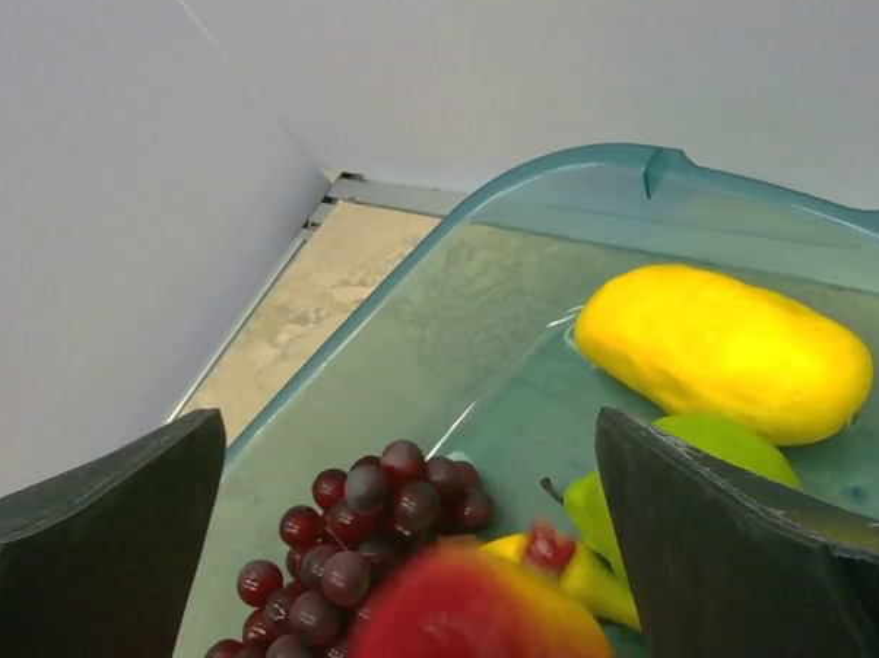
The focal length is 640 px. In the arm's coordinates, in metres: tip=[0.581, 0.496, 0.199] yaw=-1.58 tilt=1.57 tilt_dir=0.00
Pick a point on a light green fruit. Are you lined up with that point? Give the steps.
Light green fruit: at (713, 432)
Going straight down, the gripper lands at: (595, 612)
Error right in the image: about 0.063 m
Error up in the image: about 0.035 m
Image right, in the arm's axes = (cos(yaw), sin(yaw)) = (cos(-1.58), sin(-1.58)) = (-0.009, -1.000)
Image up, in the arm's axes = (-sin(yaw), cos(yaw)) = (1.000, -0.009)
Move = error right * image right + error up * image up = 0.063 * (-0.009, -1.000) + 0.035 * (1.000, -0.009) = (0.034, -0.063) m
Target = tip + move = (0.581, 0.496) + (0.034, -0.063) = (0.615, 0.433) m
Distance to move = sqrt(0.034^2 + (-0.063)^2) = 0.072 m
Lined up (within 0.02 m)? 0.072 >= 0.02, so no
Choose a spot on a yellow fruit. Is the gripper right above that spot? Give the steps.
Yellow fruit: at (700, 337)
Going straight down, the gripper lands at: (595, 612)
Error right in the image: about 0.069 m
Error up in the image: about 0.076 m
Image right, in the arm's axes = (cos(yaw), sin(yaw)) = (cos(-1.58), sin(-1.58)) = (-0.009, -1.000)
Image up, in the arm's axes = (-sin(yaw), cos(yaw)) = (1.000, -0.009)
Move = error right * image right + error up * image up = 0.069 * (-0.009, -1.000) + 0.076 * (1.000, -0.009) = (0.075, -0.070) m
Target = tip + move = (0.581, 0.496) + (0.075, -0.070) = (0.656, 0.426) m
Distance to move = sqrt(0.075^2 + (-0.070)^2) = 0.103 m
Lined up (within 0.02 m)? 0.103 >= 0.02, so no
